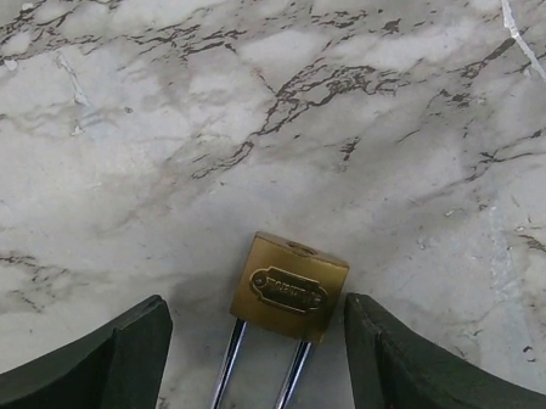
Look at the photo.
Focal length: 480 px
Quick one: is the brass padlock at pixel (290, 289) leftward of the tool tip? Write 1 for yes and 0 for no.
0
